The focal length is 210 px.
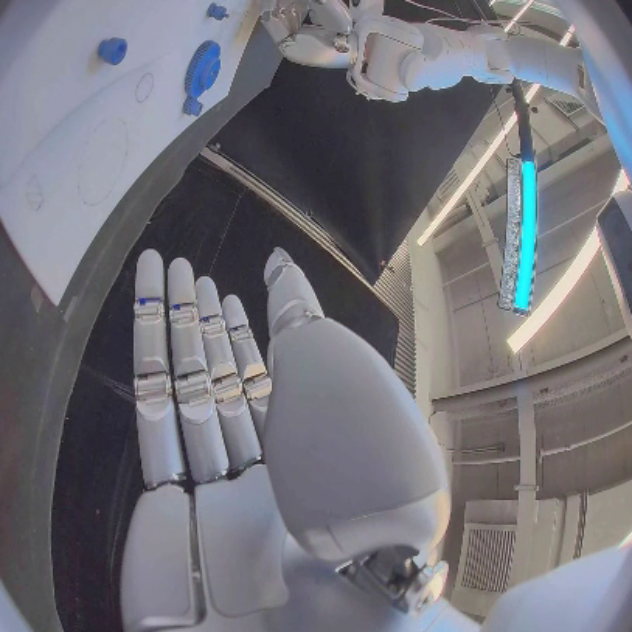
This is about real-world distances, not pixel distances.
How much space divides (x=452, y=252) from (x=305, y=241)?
10.178 ft

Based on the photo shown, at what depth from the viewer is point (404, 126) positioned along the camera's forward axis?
0.98 m

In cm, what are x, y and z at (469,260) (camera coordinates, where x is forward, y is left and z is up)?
(276.0, -240.1, 73.1)

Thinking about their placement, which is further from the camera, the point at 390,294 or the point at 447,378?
the point at 447,378

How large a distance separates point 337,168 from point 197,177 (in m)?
0.77

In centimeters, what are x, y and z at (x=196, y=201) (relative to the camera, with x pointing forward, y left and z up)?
(79.3, 52.3, 42.0)

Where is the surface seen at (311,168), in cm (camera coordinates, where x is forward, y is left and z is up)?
(114.0, 2.0, 70.2)

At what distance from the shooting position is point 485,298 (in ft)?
8.09

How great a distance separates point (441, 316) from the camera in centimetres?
269.0

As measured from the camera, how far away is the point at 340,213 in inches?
51.37

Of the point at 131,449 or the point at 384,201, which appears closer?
the point at 131,449

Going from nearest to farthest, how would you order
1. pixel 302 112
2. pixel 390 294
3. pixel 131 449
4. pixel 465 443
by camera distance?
pixel 131 449, pixel 302 112, pixel 390 294, pixel 465 443

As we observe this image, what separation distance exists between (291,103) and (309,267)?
29.32 inches

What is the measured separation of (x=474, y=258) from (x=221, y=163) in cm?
342.0

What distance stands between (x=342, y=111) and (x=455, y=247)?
3007 mm

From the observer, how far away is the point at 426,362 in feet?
7.10

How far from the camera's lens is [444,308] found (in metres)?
2.82

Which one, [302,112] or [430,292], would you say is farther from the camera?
[430,292]

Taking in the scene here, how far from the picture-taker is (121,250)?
207 millimetres

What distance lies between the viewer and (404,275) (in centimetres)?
198.0

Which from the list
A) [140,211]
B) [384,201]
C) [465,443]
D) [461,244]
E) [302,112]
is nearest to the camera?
[140,211]

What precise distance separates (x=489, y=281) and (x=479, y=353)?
856mm

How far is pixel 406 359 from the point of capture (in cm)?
169.2
